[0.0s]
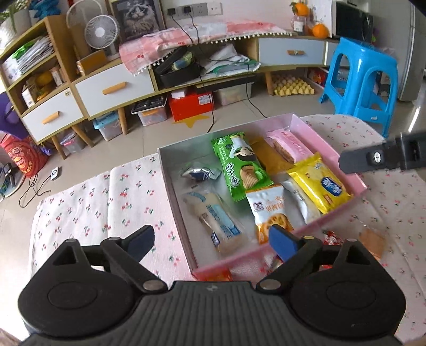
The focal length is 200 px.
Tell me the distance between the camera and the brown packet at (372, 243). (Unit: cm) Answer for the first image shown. 18.4 cm
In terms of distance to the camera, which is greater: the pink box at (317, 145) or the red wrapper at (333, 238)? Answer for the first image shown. The pink box
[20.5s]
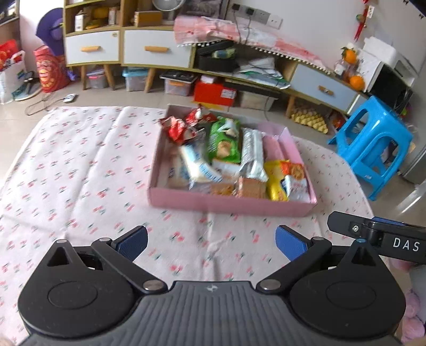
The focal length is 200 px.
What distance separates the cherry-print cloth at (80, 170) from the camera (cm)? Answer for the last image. 27.7 cm
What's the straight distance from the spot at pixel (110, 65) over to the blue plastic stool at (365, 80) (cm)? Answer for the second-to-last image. 116.7 cm
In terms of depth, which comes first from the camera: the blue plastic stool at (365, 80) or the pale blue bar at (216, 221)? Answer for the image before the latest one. The pale blue bar
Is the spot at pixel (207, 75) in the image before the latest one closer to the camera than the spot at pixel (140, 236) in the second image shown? No
